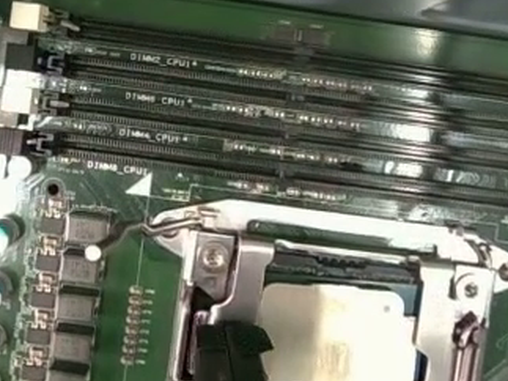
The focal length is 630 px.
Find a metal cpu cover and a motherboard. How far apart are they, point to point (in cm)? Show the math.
Metal cpu cover: pixel (393, 325), depth ≈ 16.4 cm
Motherboard: pixel (40, 175), depth ≈ 16.8 cm
Gap in the image plane ≈ 10.2 cm
Depth gap = 16.8 - 16.4 = 0.4 cm
Distance = √(gap in the image plane² + depth gap²) = √(10.2² + 0.4²) = 10.2 cm
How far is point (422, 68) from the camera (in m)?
0.168
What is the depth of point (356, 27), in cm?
16.8
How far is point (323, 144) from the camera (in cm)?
16.8
